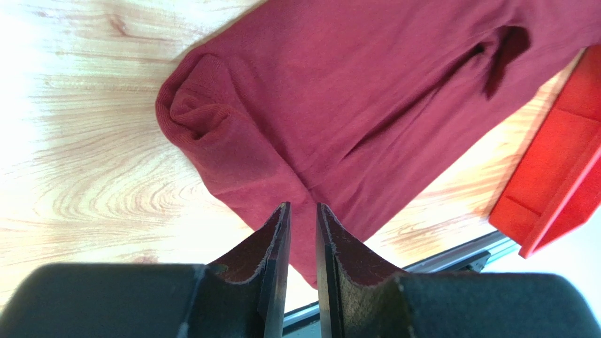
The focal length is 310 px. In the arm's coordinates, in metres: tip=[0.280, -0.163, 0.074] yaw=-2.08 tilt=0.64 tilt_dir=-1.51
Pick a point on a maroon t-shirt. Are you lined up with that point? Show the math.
Maroon t-shirt: pixel (326, 106)
Going straight down, the gripper lands at: (266, 172)
Offset right in the image ≈ 0.058 m
Offset up in the image ≈ 0.023 m
Image right, in the arm's axes = (cos(yaw), sin(yaw)) = (cos(-2.08), sin(-2.08)) = (-0.487, -0.873)
Image up, in the arm's axes = (-sin(yaw), cos(yaw)) = (0.873, -0.487)
Move = offset right * image right + offset up * image up = 0.058 * (-0.487, -0.873) + 0.023 * (0.873, -0.487) = (-0.008, -0.062) m
New position = tip + move = (0.280, -0.163) + (-0.008, -0.062) = (0.272, -0.225) m
Length of the move = sqrt((-0.008)^2 + (-0.062)^2) = 0.063 m
Lined up (within 0.02 m)? 0.063 >= 0.02, so no
